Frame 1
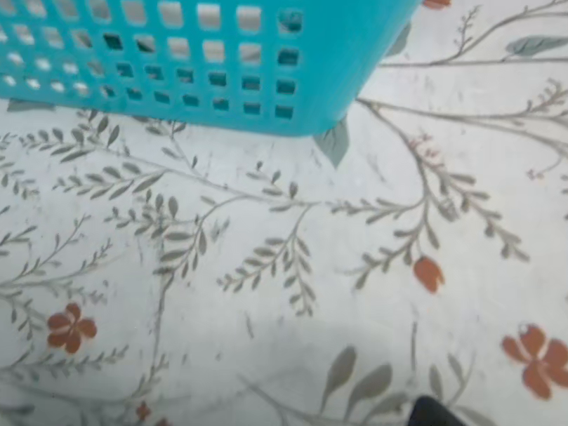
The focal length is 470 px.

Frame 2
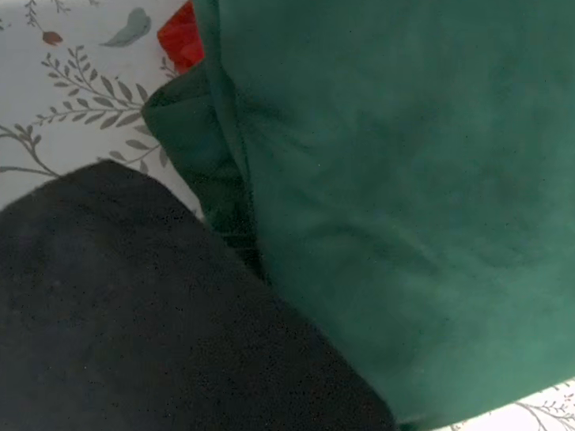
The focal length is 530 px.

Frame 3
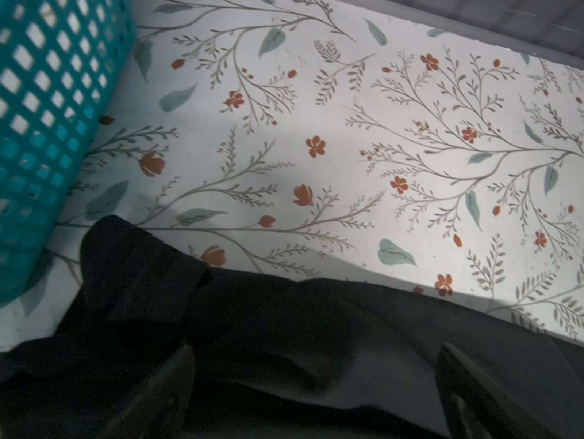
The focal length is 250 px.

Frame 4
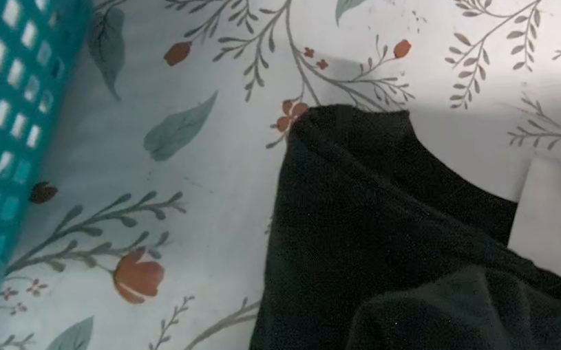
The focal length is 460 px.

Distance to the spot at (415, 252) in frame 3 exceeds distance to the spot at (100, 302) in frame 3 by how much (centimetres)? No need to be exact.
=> 5 cm
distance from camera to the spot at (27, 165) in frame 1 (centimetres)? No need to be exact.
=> 16 cm
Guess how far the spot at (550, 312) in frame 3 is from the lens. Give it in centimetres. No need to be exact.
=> 18 cm
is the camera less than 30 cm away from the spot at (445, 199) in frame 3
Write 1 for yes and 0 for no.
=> 1
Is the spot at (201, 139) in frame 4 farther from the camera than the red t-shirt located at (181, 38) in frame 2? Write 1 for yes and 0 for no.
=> 0
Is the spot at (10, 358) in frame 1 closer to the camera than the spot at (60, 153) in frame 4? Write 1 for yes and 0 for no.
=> 1
